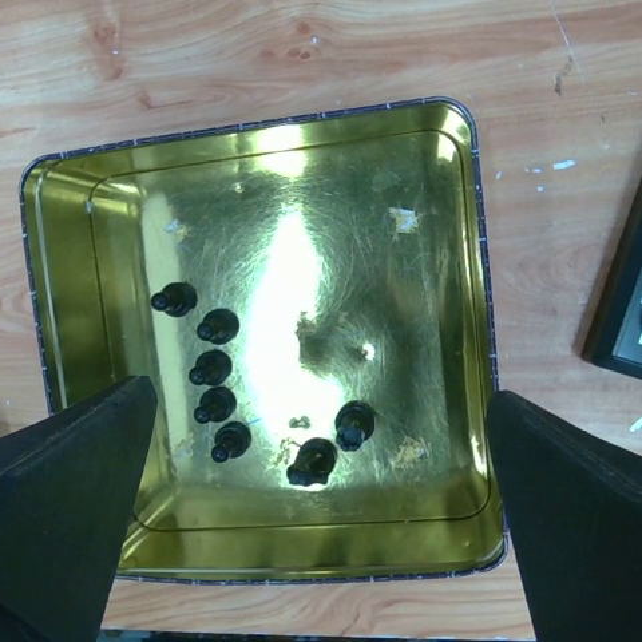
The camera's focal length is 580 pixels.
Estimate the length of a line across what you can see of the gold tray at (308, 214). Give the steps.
Actual size ~ 17.3 cm
Edge pixels: (244, 124), (287, 579)
Apparent size = sqrt((287 - 244)**2 + (579 - 124)**2) = 457 px
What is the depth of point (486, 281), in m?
0.20
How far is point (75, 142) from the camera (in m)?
0.27
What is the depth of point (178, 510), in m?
0.28
